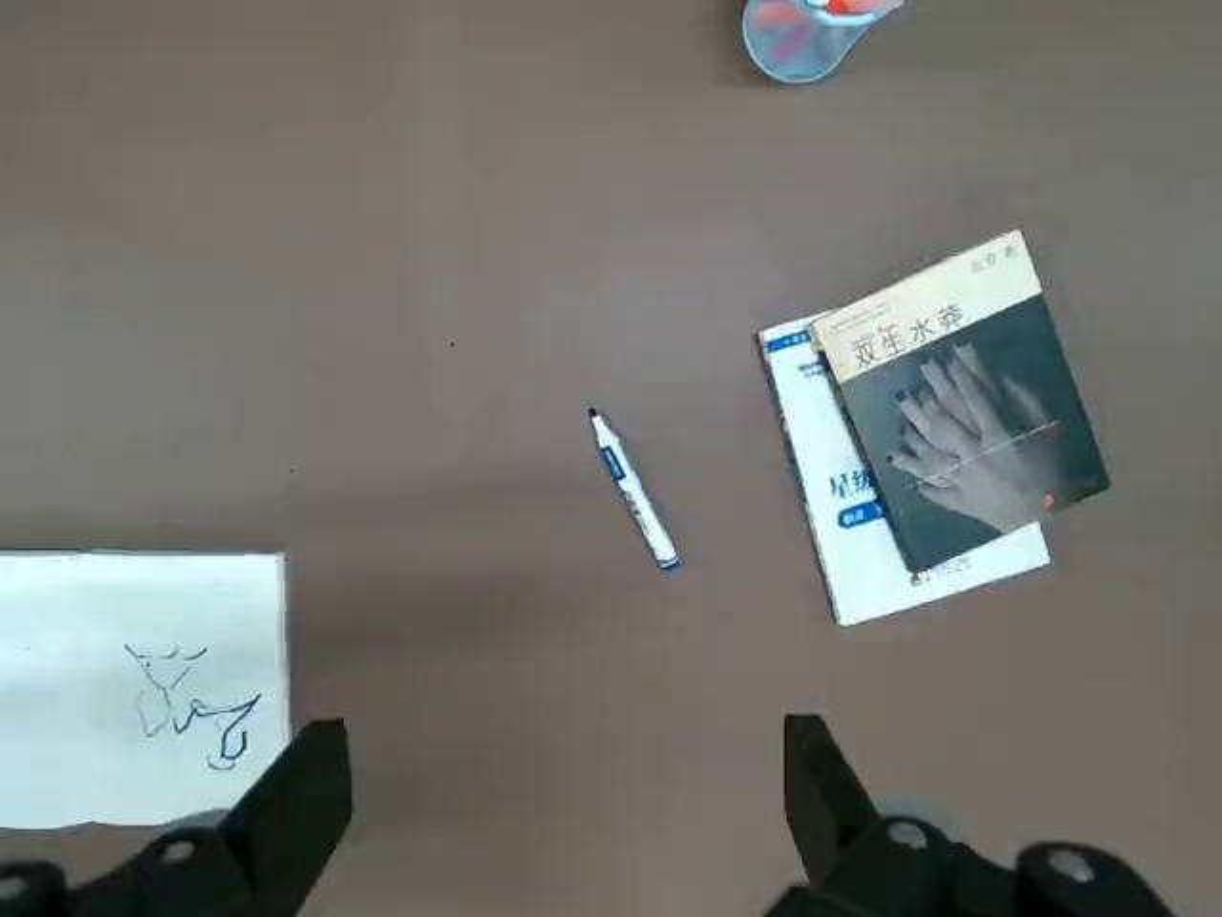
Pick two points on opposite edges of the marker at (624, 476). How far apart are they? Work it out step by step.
Physical span ≈ 13.6 cm
Opposite edges: (590, 410), (672, 567)
Span in the image = sqrt((672 - 590)^2 + (567 - 410)^2) = 177 px
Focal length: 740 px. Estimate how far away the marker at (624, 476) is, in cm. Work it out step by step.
Depth = focal length * physical span / span in the image = 740 * 13.6 / 177 = 56.9 cm
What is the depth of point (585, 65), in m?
0.544
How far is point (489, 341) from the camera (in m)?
0.558
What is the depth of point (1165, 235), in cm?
57.0
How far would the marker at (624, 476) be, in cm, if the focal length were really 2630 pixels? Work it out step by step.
Depth = focal length * physical span / span in the image = 2630 * 13.6 / 177 = 202.1 cm
